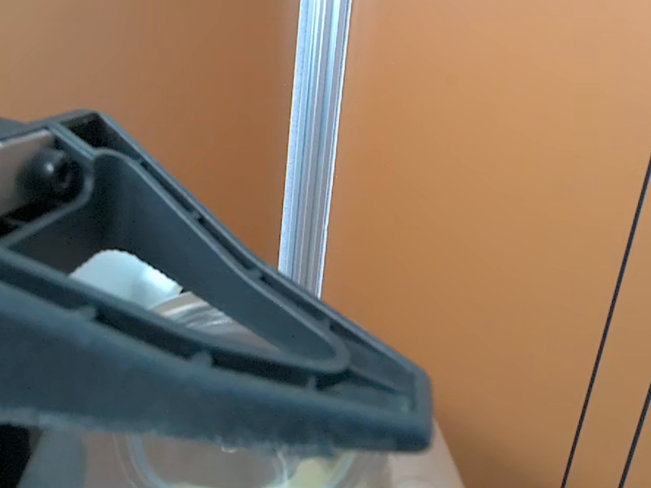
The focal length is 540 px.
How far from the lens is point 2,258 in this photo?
0.195 ft

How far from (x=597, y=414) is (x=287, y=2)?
0.489 m

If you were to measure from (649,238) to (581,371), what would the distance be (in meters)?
0.116

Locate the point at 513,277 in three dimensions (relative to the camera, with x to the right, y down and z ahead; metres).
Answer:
(0.164, 0.029, 0.531)

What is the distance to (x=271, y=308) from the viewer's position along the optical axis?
9.1cm

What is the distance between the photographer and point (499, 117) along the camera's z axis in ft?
1.717

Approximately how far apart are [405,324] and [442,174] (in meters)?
0.163

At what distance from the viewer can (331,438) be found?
76 mm

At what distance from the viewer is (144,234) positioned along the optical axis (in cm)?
9.9

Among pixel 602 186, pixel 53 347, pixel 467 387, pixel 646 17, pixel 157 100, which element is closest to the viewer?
pixel 53 347

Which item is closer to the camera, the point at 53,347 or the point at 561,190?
the point at 53,347

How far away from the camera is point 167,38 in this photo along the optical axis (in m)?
0.534

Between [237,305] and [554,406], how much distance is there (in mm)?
488

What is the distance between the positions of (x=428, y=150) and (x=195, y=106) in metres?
0.250

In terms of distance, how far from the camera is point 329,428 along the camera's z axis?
0.247ft

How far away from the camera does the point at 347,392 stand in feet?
0.264

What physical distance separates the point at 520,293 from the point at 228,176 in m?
0.324

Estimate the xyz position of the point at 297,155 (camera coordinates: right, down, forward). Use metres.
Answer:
(-0.040, -0.102, 0.675)

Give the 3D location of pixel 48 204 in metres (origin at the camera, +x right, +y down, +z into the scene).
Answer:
(-0.049, -0.007, 0.087)

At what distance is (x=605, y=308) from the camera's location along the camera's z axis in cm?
47.7

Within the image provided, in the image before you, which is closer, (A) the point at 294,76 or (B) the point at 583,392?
(B) the point at 583,392

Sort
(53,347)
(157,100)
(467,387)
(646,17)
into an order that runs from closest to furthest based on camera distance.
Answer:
1. (53,347)
2. (646,17)
3. (157,100)
4. (467,387)

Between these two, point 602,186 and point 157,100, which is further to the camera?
point 157,100
